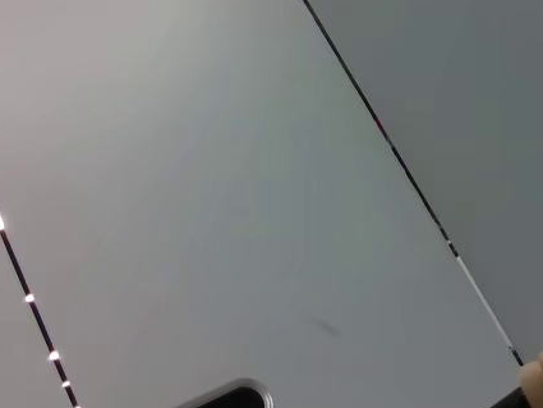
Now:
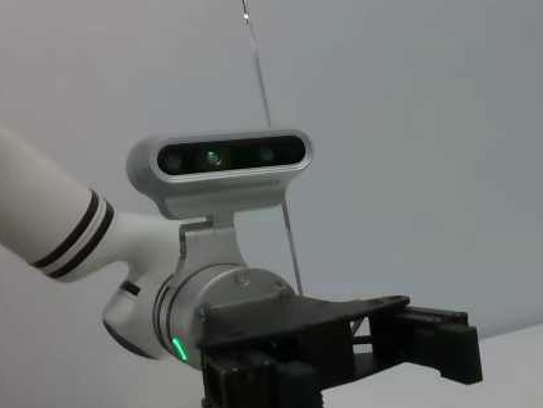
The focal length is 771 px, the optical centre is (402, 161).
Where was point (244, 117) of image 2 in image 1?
out of view
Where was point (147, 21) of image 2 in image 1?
out of view
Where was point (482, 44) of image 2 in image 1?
[386, 387]
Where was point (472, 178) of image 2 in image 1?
out of view
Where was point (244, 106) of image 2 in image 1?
out of view
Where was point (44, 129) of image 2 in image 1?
out of view
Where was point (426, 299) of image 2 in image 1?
out of view
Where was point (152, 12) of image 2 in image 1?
out of view
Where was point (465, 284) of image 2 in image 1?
out of view
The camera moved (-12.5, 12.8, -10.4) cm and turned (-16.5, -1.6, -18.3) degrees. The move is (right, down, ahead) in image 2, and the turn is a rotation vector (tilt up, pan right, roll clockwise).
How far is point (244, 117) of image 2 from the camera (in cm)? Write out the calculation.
In image 1: out of view, so can't triangulate
Estimated depth ≈ 84.8 cm
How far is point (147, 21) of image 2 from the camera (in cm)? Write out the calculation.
In image 1: out of view, so can't triangulate
Estimated depth ≈ 82.2 cm
